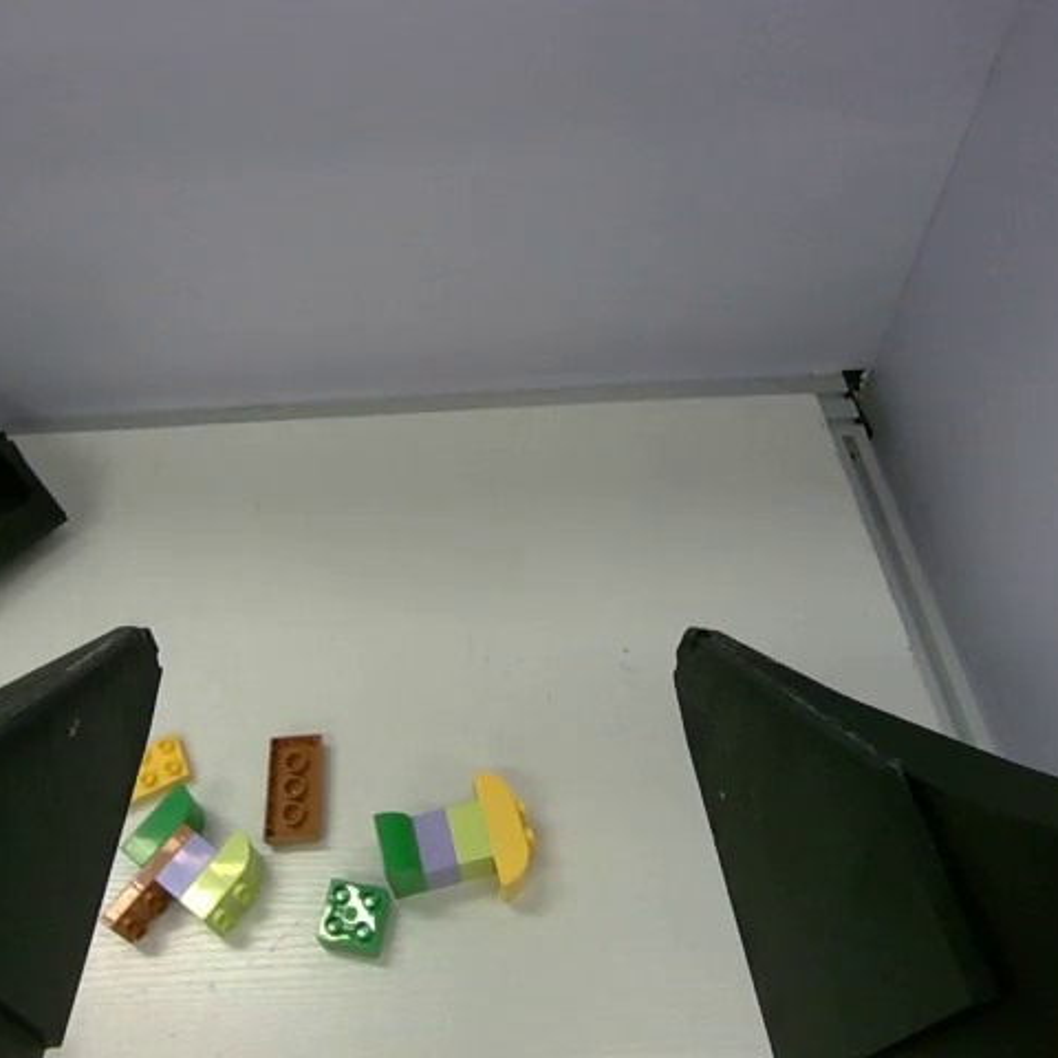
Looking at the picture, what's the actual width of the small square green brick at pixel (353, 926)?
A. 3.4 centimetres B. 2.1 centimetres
A. 3.4 centimetres
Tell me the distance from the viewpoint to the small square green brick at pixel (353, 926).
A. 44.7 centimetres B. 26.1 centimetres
A. 44.7 centimetres
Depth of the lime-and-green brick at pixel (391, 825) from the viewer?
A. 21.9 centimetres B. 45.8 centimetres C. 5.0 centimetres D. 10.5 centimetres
B. 45.8 centimetres
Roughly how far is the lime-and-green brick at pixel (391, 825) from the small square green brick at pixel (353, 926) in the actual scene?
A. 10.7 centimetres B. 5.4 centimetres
B. 5.4 centimetres
